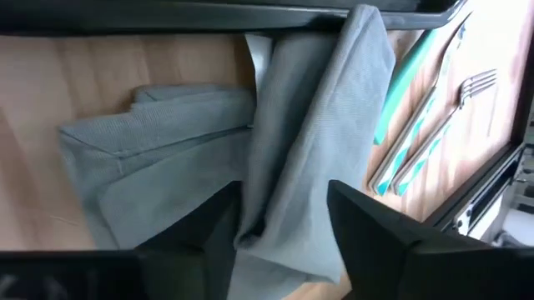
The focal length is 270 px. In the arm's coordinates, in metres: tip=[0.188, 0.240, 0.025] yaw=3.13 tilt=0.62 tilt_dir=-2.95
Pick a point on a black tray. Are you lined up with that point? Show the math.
Black tray: pixel (30, 17)
Where the gripper would land if lowered vertically: (287, 194)
Gap right in the picture ≈ -0.073 m
Gap up in the picture ≈ 0.060 m
Picture right, in the arm's axes = (cos(yaw), sin(yaw)) = (cos(3.13), sin(3.13)) = (-1.000, 0.012)
Picture up, in the arm's axes = (-sin(yaw), cos(yaw)) = (-0.012, -1.000)
Move = gap right * picture right + gap up * picture up = -0.073 * (-1.000, 0.012) + 0.060 * (-0.012, -1.000) = (0.072, -0.061) m
New position = tip + move = (0.188, 0.240) + (0.072, -0.061) = (0.260, 0.179) m
Distance to move = sqrt(0.072^2 + (-0.061)^2) = 0.094 m
Lined up (within 0.02 m)? 0.094 >= 0.02, so no
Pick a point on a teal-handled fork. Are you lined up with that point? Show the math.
Teal-handled fork: pixel (482, 80)
Where the gripper would land if lowered vertically: (287, 194)
Gap right in the picture ≈ 0.391 m
Gap up in the picture ≈ 0.053 m
Picture right, in the arm's axes = (cos(yaw), sin(yaw)) = (cos(3.13), sin(3.13)) = (-1.000, 0.012)
Picture up, in the arm's axes = (-sin(yaw), cos(yaw)) = (-0.012, -1.000)
Move = gap right * picture right + gap up * picture up = 0.391 * (-1.000, 0.012) + 0.053 * (-0.012, -1.000) = (-0.392, -0.048) m
New position = tip + move = (0.188, 0.240) + (-0.392, -0.048) = (-0.204, 0.192) m
Distance to move = sqrt((-0.392)^2 + (-0.048)^2) = 0.395 m
Lined up (within 0.02 m)? 0.395 >= 0.02, so no
